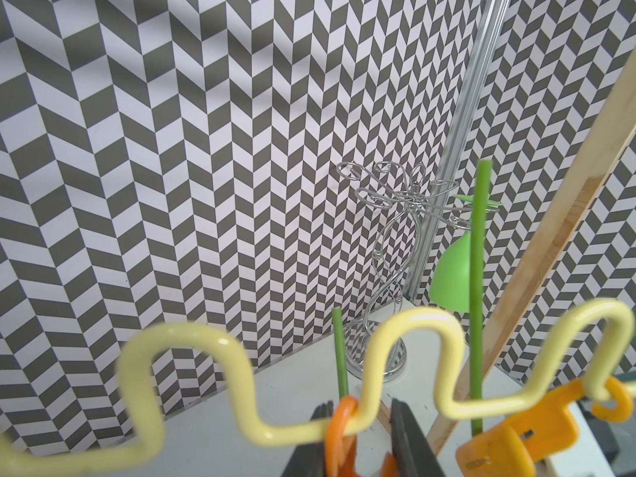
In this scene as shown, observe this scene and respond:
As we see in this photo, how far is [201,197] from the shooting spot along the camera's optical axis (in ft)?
1.095

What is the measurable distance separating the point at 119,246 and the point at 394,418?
326 millimetres

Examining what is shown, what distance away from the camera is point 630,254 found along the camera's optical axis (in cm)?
39.8

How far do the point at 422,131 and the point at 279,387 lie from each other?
1.678 ft

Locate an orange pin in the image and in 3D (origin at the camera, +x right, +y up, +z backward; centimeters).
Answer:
[338,419], at (0.6, -4.8, -7.4)

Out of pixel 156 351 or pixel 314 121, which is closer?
pixel 156 351

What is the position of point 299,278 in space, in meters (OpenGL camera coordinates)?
(-0.028, -0.069, -0.481)

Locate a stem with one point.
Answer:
(338, 352)

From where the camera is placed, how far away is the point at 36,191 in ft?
0.844

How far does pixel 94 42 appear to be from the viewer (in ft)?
0.793

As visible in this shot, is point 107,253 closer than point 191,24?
No

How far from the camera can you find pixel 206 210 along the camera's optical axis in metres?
0.343

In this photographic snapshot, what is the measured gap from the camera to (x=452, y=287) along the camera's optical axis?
40.1 centimetres

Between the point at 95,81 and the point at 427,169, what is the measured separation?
53.7cm

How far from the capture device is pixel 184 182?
31.8cm

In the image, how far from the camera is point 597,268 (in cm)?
43.3

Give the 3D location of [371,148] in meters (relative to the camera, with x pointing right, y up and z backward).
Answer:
(0.094, 0.140, -0.456)

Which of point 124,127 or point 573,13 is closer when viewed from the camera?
point 124,127

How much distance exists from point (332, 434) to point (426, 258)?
67.9cm
